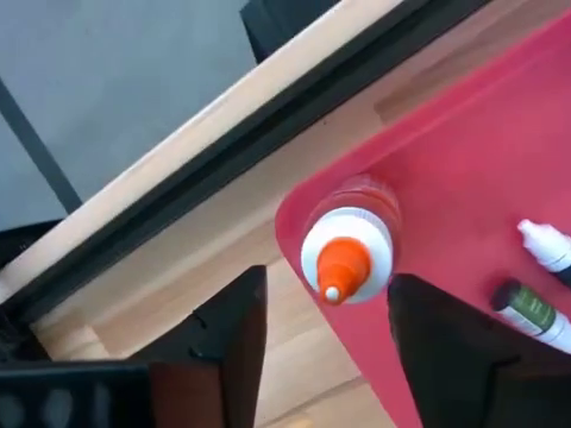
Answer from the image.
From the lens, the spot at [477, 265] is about 191 mm away.
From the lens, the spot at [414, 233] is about 197 mm away.
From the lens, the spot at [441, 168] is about 188 mm away.
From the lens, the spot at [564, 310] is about 184 mm away.
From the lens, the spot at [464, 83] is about 179 mm away.
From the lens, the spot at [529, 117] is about 173 mm away.
